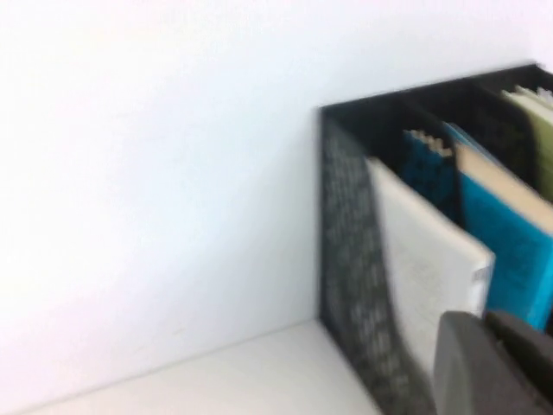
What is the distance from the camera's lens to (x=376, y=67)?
1.527 feet

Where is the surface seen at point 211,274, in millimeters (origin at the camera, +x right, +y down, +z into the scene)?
(-62, 61, 524)

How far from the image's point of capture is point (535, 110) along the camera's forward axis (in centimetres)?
45.4

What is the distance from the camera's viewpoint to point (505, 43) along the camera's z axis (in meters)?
0.505

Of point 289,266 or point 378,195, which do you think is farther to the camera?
point 289,266

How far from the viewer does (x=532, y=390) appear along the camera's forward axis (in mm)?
80

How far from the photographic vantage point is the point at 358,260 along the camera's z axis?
458 mm

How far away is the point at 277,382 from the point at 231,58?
343 mm

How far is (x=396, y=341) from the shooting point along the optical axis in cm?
44.7

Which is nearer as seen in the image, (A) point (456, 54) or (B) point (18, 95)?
(B) point (18, 95)

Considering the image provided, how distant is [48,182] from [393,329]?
0.991 feet

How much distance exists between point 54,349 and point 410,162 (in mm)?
376

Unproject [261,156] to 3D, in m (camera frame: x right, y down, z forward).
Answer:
(-0.010, -0.051, 0.467)

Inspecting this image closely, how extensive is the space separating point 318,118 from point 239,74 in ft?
0.292

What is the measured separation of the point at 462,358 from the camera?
0.298 feet

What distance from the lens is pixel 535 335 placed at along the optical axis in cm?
9.7

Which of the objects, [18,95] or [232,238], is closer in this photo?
[18,95]

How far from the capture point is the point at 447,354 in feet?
0.342

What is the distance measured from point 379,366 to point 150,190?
26.6cm

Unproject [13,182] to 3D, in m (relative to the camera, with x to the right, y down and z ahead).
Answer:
(-0.193, -0.023, 0.392)

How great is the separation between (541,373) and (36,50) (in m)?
0.355
